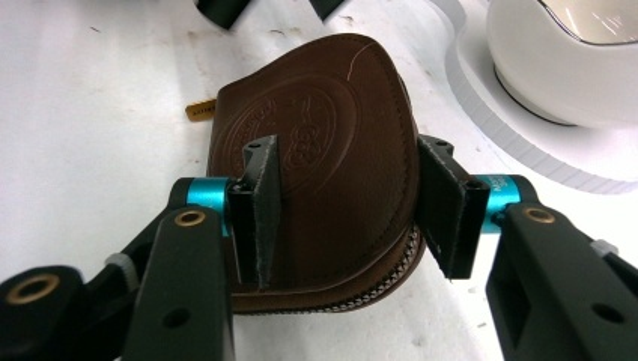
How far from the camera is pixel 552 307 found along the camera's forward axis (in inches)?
2.06

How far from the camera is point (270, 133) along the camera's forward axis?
116mm

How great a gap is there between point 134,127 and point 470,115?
0.658ft

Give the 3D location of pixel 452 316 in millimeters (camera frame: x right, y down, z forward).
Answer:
(57, 59, 139)

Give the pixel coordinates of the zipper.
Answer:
(376, 289)

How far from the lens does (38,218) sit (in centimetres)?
12.5

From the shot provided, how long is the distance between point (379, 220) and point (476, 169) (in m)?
0.133

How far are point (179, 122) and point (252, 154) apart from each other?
0.298 feet

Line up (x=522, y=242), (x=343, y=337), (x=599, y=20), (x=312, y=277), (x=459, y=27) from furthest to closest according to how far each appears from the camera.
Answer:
1. (x=459, y=27)
2. (x=599, y=20)
3. (x=343, y=337)
4. (x=312, y=277)
5. (x=522, y=242)

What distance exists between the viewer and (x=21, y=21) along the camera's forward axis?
0.178 meters

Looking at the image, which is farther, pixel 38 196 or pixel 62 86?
pixel 62 86

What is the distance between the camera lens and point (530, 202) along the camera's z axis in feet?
0.254

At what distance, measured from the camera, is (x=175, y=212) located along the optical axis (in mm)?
71

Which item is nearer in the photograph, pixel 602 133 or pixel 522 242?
pixel 522 242

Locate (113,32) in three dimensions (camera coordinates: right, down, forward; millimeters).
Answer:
(-120, -86, 189)

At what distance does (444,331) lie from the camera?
135 millimetres

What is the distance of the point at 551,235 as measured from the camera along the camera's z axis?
6.5cm

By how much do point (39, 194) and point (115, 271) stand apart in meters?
0.100
